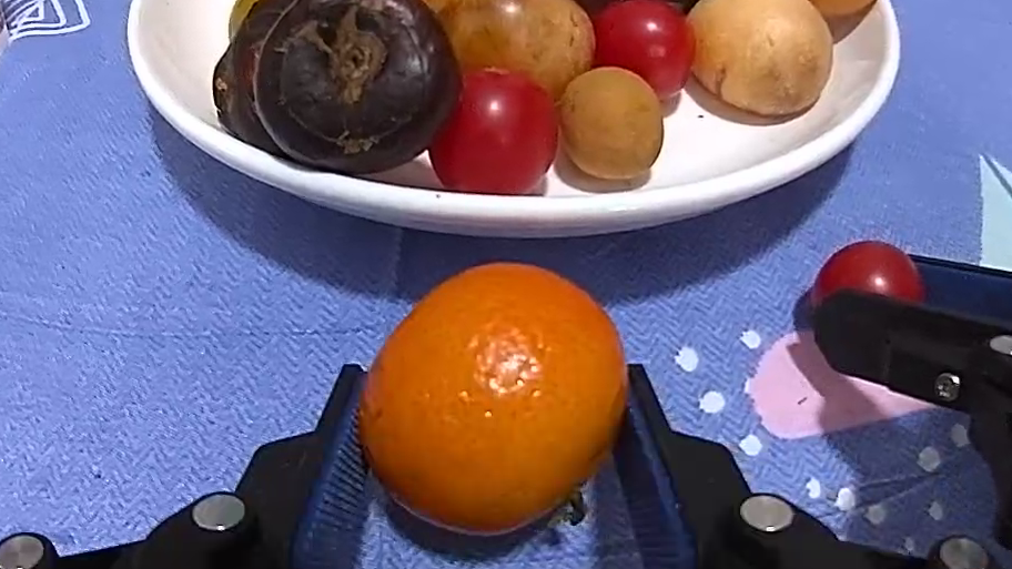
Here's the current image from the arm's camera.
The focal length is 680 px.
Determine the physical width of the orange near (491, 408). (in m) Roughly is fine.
0.04 m.
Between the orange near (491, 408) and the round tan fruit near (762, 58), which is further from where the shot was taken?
The round tan fruit.
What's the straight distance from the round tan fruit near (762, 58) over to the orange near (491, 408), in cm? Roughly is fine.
13 cm.
